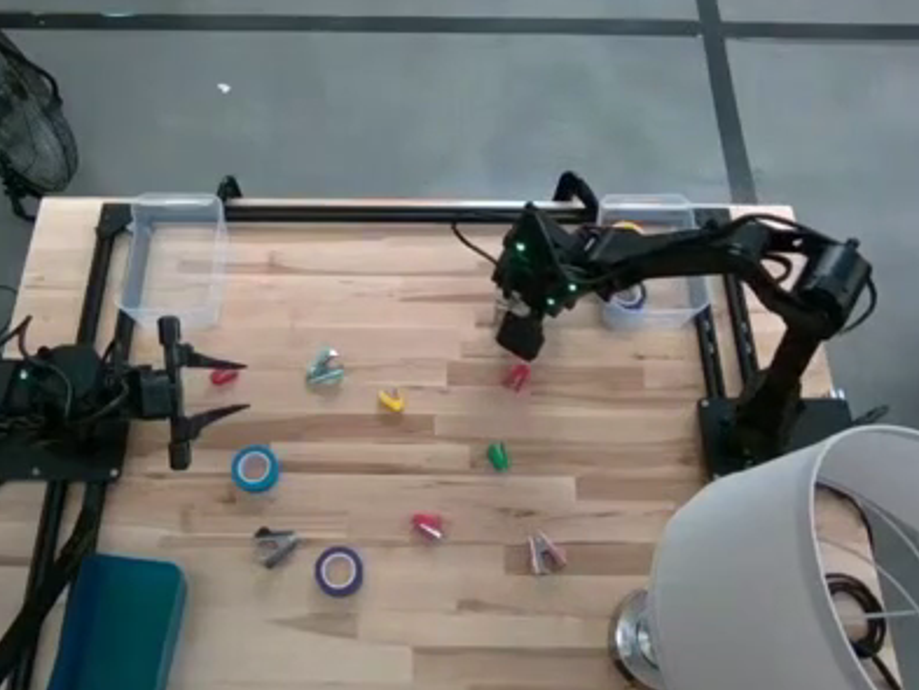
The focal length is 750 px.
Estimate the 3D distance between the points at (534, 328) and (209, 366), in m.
0.438
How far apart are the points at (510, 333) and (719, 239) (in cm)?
32.5
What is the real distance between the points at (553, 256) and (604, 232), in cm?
7.0
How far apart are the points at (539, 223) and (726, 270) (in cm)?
24.2
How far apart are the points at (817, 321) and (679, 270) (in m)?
0.150
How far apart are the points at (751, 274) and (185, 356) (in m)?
0.619
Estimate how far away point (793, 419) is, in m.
0.958
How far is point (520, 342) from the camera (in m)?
1.015
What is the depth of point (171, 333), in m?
0.868
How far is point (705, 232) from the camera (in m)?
0.781
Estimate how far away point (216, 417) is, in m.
0.894
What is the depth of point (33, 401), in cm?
82.5
